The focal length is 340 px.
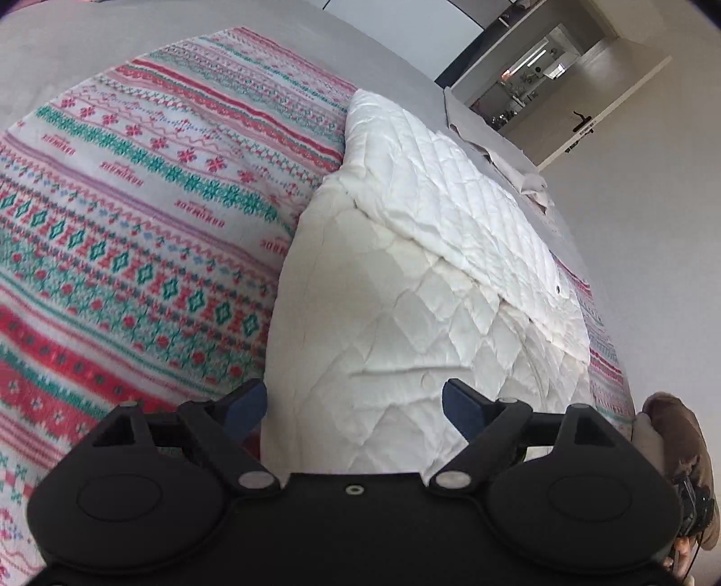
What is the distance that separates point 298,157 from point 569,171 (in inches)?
87.07

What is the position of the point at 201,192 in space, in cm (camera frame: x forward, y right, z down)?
(21.6, -11.0, -8.1)

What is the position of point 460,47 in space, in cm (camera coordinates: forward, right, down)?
(154.3, 66.9, -159.5)

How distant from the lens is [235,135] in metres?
0.269

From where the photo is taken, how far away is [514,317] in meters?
0.347

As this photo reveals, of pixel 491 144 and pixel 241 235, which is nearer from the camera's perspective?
pixel 241 235

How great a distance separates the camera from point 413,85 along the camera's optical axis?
0.858 meters

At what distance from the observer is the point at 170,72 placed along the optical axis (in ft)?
0.863

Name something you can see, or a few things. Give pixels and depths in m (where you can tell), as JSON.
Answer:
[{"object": "grey bed", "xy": [113, 50]}, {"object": "beige cloth", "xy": [509, 167], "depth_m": 0.840}, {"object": "white quilted garment", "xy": [406, 280], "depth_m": 0.252}]

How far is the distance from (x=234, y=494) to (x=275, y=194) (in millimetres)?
240

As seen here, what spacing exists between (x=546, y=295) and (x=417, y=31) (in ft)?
6.467

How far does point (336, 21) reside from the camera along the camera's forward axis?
3.096 feet

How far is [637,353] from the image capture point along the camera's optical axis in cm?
112.0

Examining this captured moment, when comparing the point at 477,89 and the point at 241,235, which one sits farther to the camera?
the point at 477,89

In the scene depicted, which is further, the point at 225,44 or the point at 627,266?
the point at 627,266

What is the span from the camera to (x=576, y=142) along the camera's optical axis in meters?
1.709

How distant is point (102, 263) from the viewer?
148mm

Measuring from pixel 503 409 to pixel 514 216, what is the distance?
16.42 inches
